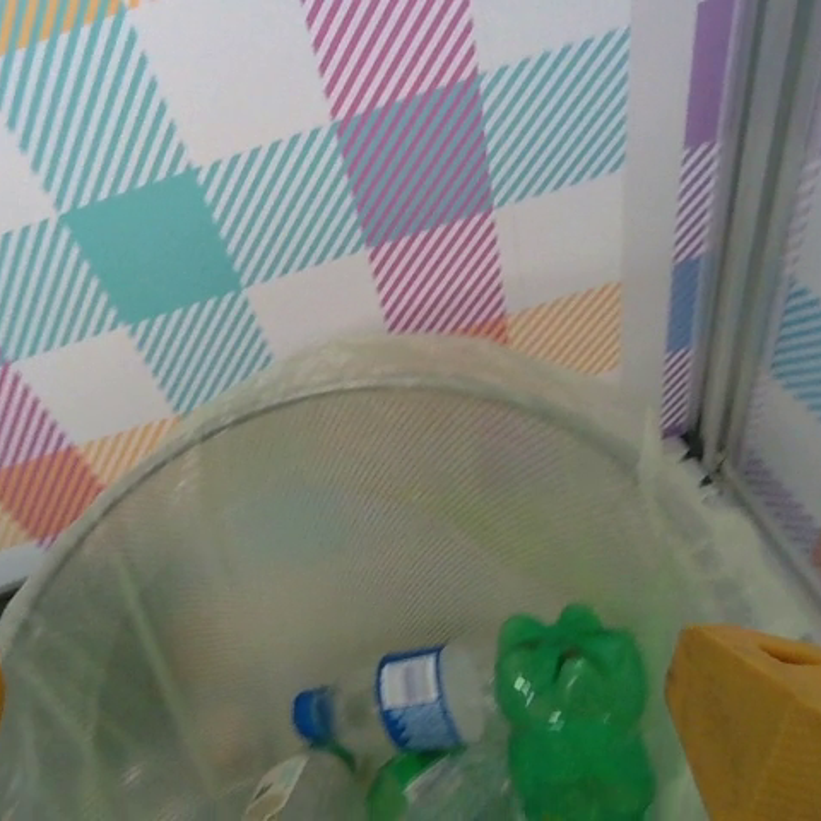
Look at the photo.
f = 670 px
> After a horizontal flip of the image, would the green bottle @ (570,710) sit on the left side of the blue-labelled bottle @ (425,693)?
Yes.
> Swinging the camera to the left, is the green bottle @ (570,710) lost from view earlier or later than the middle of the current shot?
Earlier.
